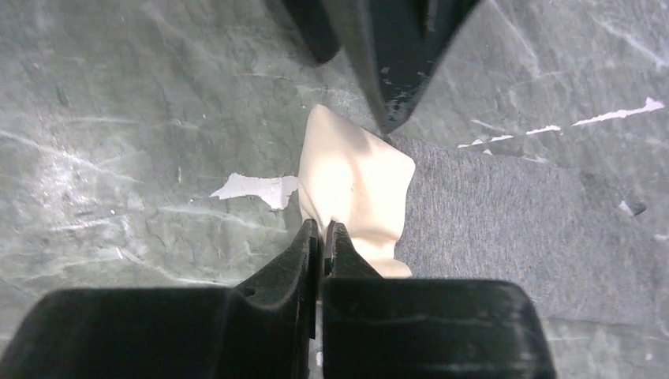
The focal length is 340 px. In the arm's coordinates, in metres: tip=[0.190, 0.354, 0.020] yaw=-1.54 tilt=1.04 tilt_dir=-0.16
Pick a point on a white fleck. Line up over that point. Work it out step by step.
White fleck: at (272, 189)
Spot straight below the gripper: (320, 231)
Offset right in the picture ≈ -0.022 m
Offset up in the picture ≈ 0.019 m
Picture right, in the arm's axes = (cos(yaw), sin(yaw)) = (cos(-1.54), sin(-1.54)) = (0.031, -1.000)
Picture up, in the arm's axes = (-sin(yaw), cos(yaw)) = (1.000, 0.031)
Move = offset right × picture right + offset up × picture up = -0.022 × (0.031, -1.000) + 0.019 × (1.000, 0.031) = (0.018, 0.023) m
New position = tip + move = (0.190, 0.354) + (0.018, 0.023) = (0.208, 0.377) m
Length of the move = √(0.018² + 0.023²) = 0.029 m
Lined up already (within 0.02 m)? 0.029 ≥ 0.02, so no
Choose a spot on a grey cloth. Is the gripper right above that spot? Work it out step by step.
Grey cloth: at (517, 220)
Spot straight below the gripper: (320, 231)
Offset right in the picture ≈ 0.119 m
Offset up in the picture ≈ 0.006 m
Picture right, in the arm's axes = (cos(yaw), sin(yaw)) = (cos(-1.54), sin(-1.54)) = (0.031, -1.000)
Picture up, in the arm's axes = (-sin(yaw), cos(yaw)) = (1.000, 0.031)
Move = offset right × picture right + offset up × picture up = 0.119 × (0.031, -1.000) + 0.006 × (1.000, 0.031) = (0.010, -0.119) m
New position = tip + move = (0.190, 0.354) + (0.010, -0.119) = (0.200, 0.235) m
Length of the move = √(0.010² + (-0.119)²) = 0.119 m
Lined up (within 0.02 m)? 0.119 ≥ 0.02, so no
